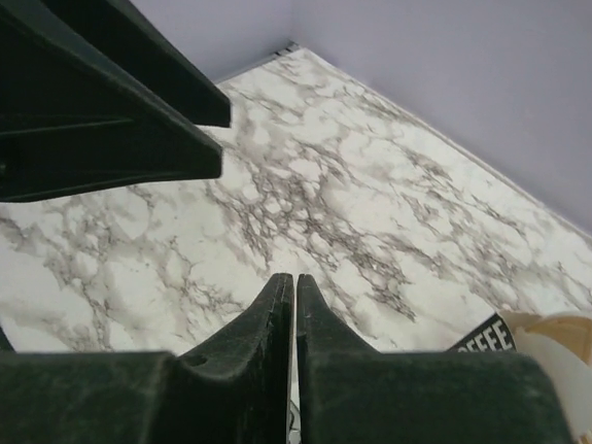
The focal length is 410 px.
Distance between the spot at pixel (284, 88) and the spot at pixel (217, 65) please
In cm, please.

15.0 cm

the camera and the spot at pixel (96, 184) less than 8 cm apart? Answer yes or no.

No

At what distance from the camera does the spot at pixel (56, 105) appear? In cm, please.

13.2 cm

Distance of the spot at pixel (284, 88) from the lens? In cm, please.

78.7 cm

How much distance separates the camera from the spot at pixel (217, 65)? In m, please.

0.821 m

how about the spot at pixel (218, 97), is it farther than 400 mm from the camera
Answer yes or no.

No

